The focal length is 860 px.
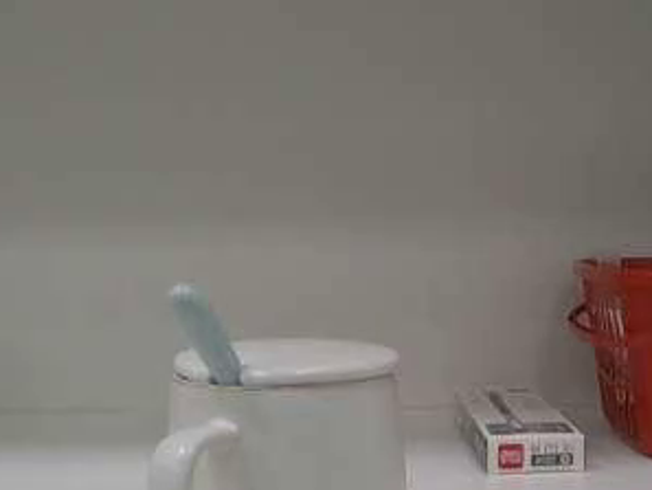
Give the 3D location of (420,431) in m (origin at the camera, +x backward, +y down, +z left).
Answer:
(-0.579, 0.128, -0.065)

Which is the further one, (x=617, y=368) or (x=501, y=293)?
(x=501, y=293)

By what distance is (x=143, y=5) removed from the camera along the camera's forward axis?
0.66m

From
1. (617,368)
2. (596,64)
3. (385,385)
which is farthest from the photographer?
(596,64)

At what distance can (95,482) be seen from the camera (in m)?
0.49

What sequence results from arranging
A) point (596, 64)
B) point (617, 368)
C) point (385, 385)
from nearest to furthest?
point (385, 385) < point (617, 368) < point (596, 64)

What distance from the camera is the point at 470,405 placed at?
0.56 m

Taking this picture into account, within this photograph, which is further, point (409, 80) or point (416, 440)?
point (409, 80)

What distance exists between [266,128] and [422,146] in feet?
0.38

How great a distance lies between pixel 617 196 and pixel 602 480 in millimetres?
258

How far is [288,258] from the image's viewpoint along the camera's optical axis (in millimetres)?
661

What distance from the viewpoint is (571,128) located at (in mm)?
639

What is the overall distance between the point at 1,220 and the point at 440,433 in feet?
1.19

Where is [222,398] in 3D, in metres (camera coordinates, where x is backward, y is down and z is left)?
(-0.290, 0.051, 0.034)

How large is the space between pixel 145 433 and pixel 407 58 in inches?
12.84

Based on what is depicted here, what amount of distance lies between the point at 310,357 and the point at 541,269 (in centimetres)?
37.5

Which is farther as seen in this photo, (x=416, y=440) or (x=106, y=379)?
(x=106, y=379)

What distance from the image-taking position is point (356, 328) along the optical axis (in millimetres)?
656

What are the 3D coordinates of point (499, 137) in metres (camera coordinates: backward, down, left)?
(-0.644, -0.080, -0.130)

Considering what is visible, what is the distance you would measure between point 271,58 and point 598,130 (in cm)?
24.7

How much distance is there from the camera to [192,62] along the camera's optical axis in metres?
0.66

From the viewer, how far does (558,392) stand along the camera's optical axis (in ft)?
2.09

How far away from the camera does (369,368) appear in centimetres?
29.9
